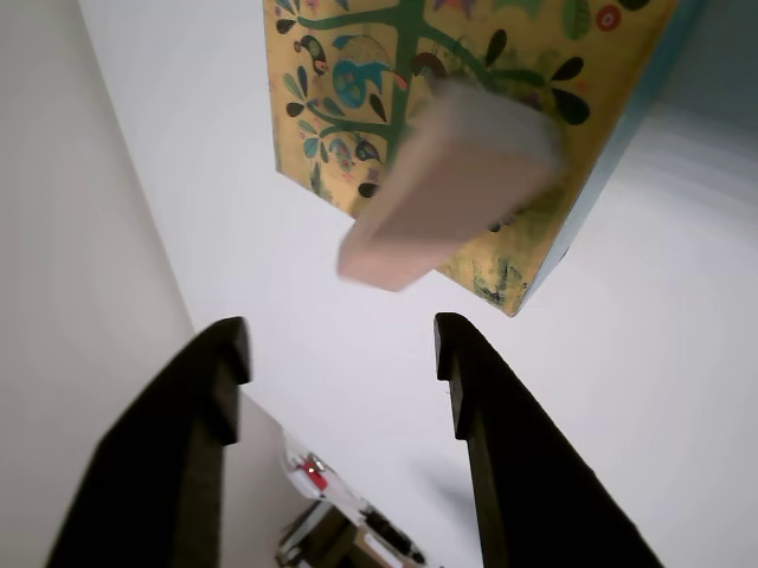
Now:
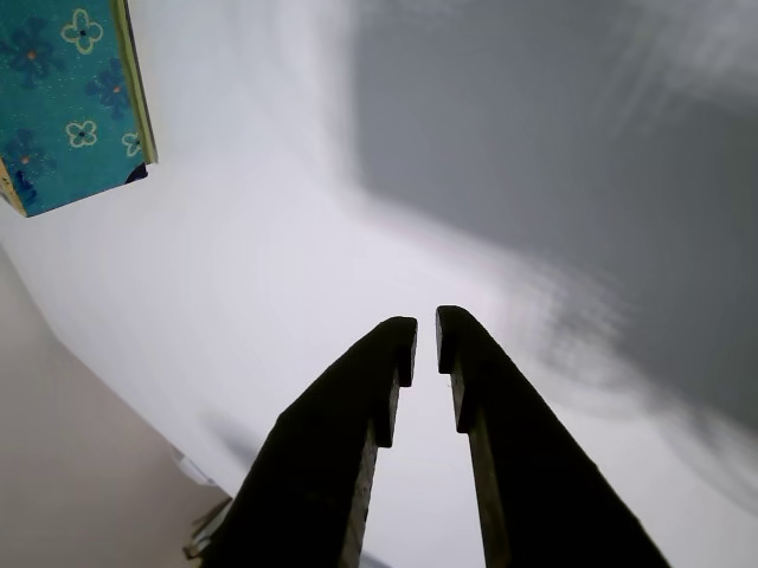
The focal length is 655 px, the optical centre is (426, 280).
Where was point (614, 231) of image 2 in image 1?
out of view
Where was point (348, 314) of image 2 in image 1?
out of view
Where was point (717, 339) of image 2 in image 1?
out of view
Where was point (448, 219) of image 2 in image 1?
out of view
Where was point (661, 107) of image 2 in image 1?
out of view
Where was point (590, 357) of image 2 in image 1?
out of view
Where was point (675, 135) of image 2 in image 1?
out of view
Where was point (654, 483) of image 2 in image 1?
out of view
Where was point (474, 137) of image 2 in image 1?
out of view
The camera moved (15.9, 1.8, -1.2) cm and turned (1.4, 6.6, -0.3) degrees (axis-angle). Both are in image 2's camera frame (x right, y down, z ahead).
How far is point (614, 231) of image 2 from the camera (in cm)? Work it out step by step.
Same point in image 1: out of view, so can't triangulate
Estimated depth ≈ 14.2 cm
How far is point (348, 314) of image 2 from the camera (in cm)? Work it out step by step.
Same point in image 1: out of view, so can't triangulate
Estimated depth ≈ 20.9 cm
